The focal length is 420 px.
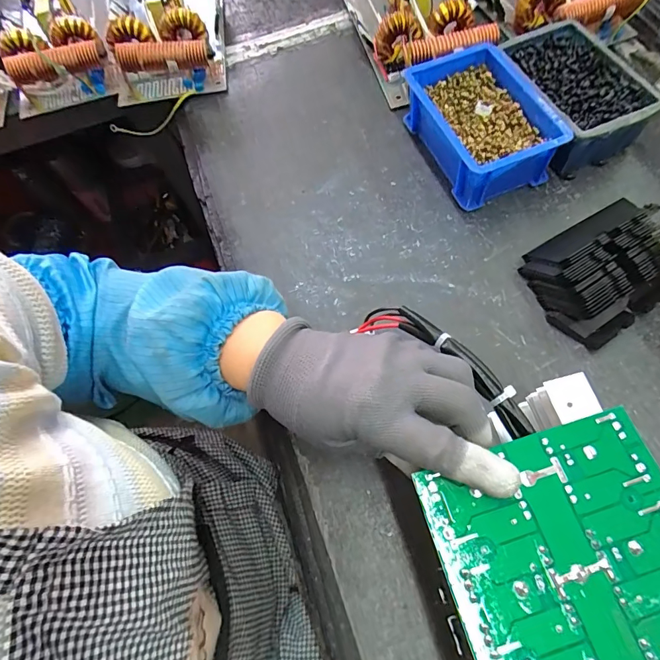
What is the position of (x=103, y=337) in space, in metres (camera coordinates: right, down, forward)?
(-0.154, 0.006, 0.299)

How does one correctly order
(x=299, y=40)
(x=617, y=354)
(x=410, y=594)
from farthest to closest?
(x=299, y=40), (x=617, y=354), (x=410, y=594)

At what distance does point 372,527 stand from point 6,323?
0.816 feet

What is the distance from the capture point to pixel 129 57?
45.0 centimetres

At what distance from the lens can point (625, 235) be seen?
33.7 cm

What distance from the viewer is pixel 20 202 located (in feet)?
3.463

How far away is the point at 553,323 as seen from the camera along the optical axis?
13.50 inches

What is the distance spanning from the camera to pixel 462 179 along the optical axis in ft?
1.248

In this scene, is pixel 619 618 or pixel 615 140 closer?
pixel 619 618

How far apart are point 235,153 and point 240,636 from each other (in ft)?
1.461

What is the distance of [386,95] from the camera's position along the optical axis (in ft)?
1.529

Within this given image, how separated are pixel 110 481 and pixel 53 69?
489 mm

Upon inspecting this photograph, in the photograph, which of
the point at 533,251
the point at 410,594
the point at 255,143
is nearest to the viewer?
the point at 410,594

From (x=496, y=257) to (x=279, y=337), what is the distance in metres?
0.226

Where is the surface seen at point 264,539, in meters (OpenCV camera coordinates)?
(-0.064, 0.210, 0.428)

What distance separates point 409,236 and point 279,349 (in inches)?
7.88

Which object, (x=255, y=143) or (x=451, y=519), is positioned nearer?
(x=451, y=519)

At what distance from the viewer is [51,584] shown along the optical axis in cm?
17.5

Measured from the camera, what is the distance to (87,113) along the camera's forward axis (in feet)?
1.755

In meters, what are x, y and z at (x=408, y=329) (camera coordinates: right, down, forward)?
(0.053, 0.000, 0.280)

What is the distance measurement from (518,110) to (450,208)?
4.44 inches

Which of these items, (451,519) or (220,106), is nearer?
(451,519)

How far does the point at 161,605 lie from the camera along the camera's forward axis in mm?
219
